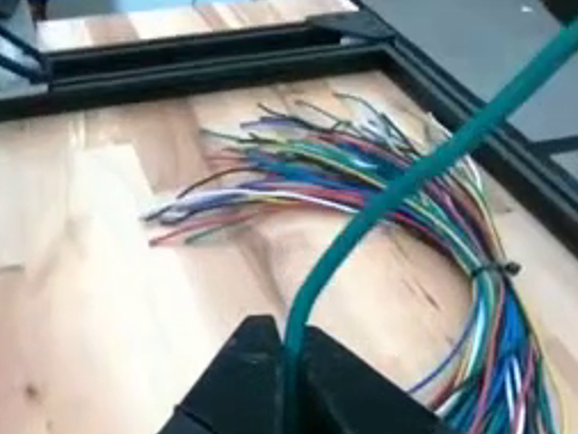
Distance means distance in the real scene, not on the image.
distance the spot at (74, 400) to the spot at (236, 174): 20.5 centimeters
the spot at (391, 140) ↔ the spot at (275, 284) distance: 16.7 centimeters
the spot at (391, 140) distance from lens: 53.4 centimeters
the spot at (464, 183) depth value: 48.6 centimeters
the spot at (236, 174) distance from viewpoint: 49.9 centimeters
